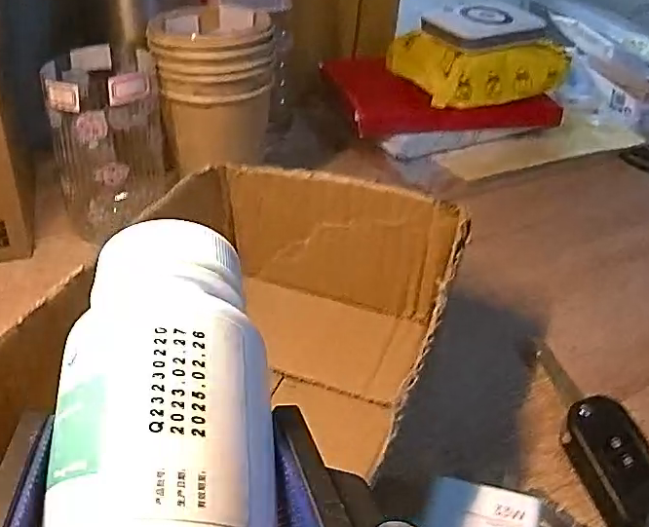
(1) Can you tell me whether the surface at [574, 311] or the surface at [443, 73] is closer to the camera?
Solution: surface at [574, 311]
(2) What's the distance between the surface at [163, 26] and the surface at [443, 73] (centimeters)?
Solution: 20.2
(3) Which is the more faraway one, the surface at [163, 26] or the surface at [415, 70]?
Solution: surface at [415, 70]
